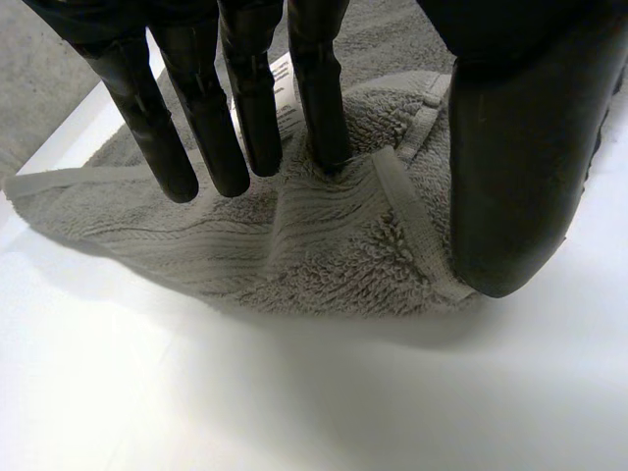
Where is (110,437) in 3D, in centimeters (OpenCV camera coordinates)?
(-9.2, 9.0, 17.2)

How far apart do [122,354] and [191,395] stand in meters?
0.06

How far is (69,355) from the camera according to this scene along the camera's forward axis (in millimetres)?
217

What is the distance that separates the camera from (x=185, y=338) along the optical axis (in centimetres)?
18.6

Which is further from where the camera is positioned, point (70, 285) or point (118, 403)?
point (70, 285)

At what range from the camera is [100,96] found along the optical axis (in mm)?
595

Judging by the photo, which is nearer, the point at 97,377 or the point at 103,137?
the point at 97,377

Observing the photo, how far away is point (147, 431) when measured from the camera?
0.545ft

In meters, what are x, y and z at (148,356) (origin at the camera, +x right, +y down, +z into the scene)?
(-0.082, 0.058, 0.189)

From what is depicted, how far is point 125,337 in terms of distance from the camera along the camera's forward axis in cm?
20.4

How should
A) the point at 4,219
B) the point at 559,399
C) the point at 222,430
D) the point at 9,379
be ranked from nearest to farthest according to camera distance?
the point at 559,399
the point at 222,430
the point at 9,379
the point at 4,219

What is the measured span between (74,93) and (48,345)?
0.57 metres

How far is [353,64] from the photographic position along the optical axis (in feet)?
0.72

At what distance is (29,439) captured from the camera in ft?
0.64

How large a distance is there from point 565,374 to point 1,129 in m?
0.73

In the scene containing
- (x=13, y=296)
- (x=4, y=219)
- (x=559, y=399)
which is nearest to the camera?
(x=559, y=399)

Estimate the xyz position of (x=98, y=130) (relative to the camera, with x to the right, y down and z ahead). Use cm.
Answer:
(-26.9, -13.6, 47.6)

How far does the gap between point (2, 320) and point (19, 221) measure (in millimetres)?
165

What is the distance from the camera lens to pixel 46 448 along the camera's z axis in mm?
185

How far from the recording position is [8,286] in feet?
1.04

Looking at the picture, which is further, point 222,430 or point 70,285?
point 70,285

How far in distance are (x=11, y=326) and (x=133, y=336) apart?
13.8 centimetres
